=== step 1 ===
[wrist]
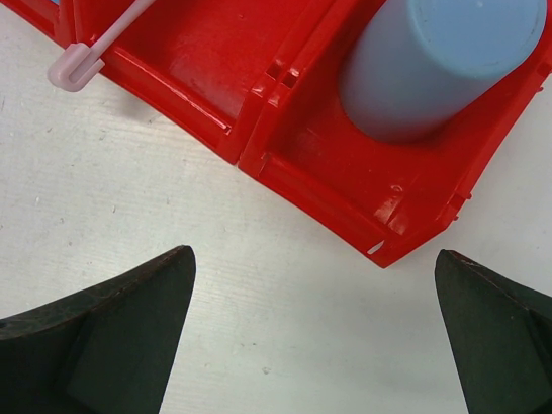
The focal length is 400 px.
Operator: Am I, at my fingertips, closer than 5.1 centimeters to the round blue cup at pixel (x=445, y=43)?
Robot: No
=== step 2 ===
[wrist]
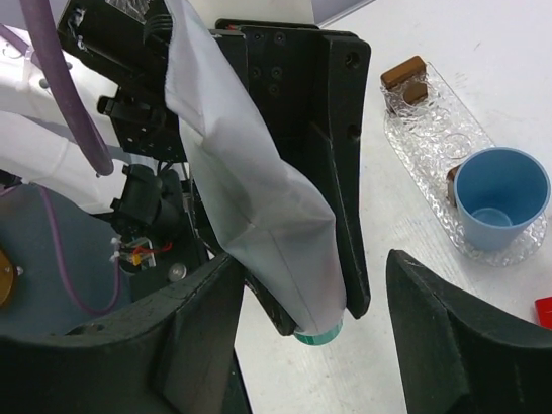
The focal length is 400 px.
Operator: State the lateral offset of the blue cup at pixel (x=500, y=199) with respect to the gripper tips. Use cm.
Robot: 22.1 right
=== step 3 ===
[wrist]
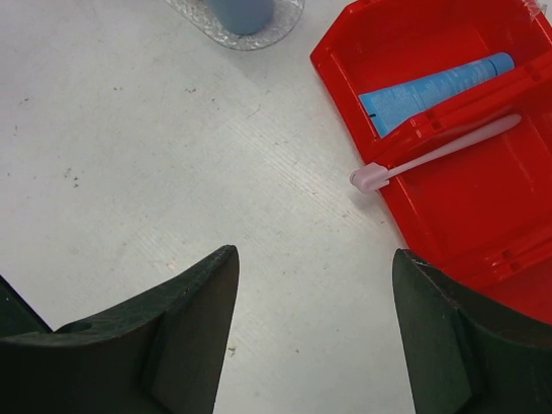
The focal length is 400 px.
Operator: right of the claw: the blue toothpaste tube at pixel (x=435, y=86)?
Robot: Yes
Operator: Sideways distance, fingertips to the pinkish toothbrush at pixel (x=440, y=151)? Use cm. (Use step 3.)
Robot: 10.7 right
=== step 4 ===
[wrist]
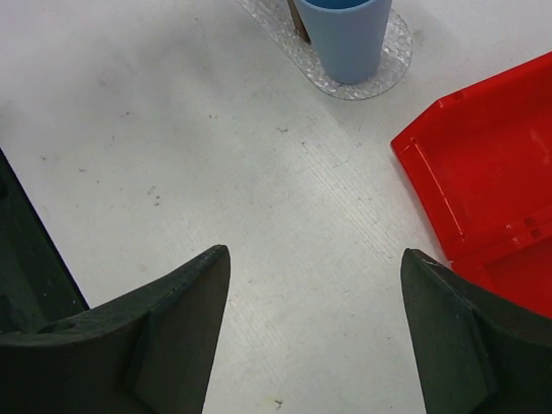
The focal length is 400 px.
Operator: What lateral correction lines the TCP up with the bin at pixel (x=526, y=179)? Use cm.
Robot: 19.5 right
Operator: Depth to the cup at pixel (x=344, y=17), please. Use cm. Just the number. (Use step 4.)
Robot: 29.2
